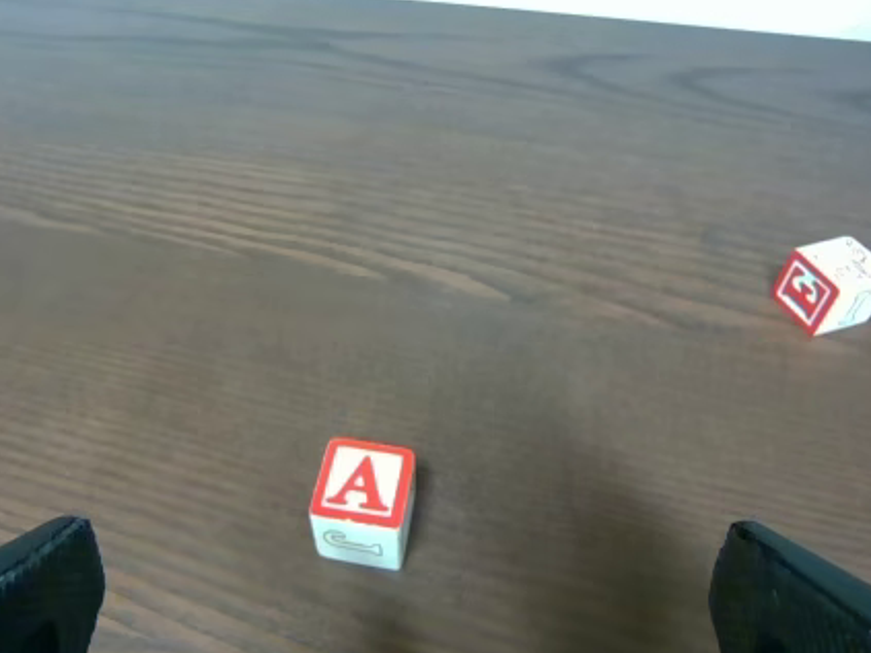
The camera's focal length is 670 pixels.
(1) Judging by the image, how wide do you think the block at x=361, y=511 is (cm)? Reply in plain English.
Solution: The block at x=361, y=511 is approximately 3.2 cm in width.
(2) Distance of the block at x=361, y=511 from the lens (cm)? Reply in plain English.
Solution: The block at x=361, y=511 sits 21.2 cm from the camera.
